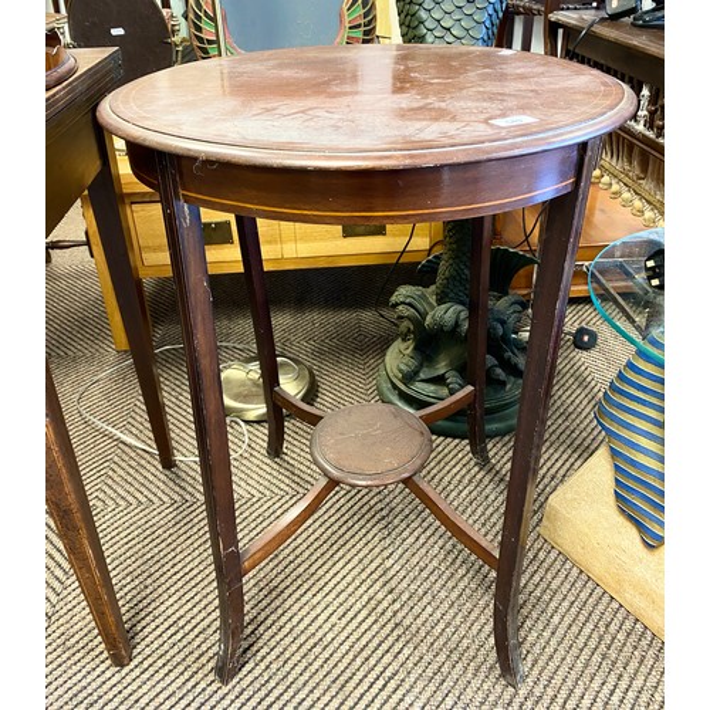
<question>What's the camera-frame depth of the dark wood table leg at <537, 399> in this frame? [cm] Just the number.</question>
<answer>110.6</answer>
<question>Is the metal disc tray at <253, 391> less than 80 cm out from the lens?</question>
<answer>No.</answer>
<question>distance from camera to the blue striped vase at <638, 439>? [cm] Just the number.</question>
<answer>127.0</answer>
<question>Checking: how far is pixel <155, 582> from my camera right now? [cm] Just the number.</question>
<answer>138.6</answer>
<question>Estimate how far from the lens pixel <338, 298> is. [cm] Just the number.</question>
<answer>219.1</answer>
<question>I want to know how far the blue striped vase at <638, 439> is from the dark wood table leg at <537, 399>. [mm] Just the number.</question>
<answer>237</answer>
